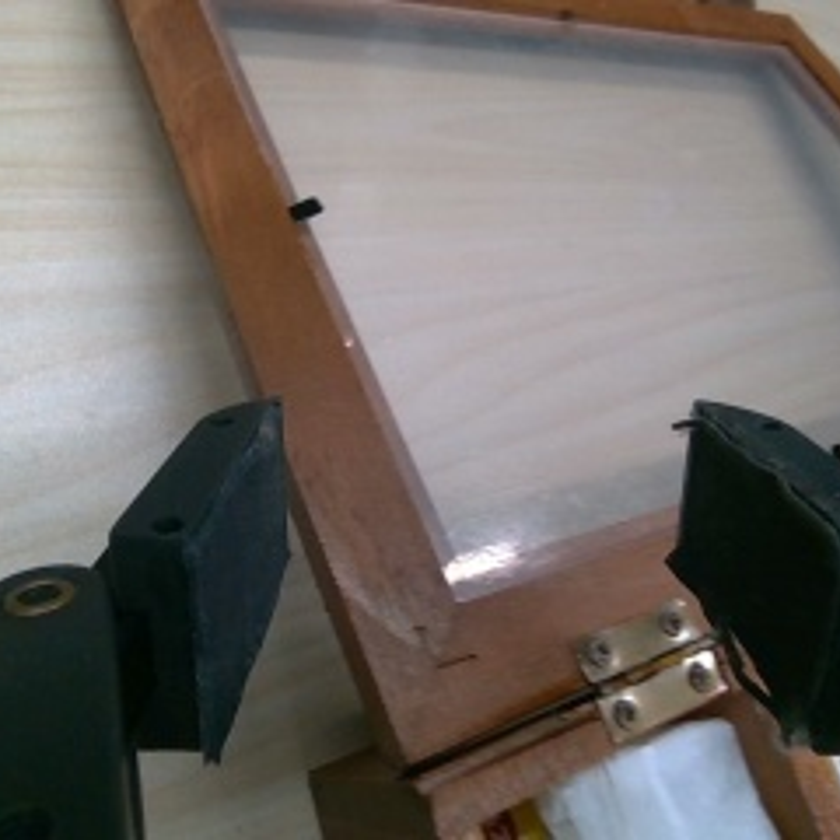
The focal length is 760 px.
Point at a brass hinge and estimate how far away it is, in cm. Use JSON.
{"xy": [649, 659], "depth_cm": 11.8}
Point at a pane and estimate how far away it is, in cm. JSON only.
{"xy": [628, 239], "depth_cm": 23.1}
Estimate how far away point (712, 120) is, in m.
0.275
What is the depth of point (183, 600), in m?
0.067
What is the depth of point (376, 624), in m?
0.107
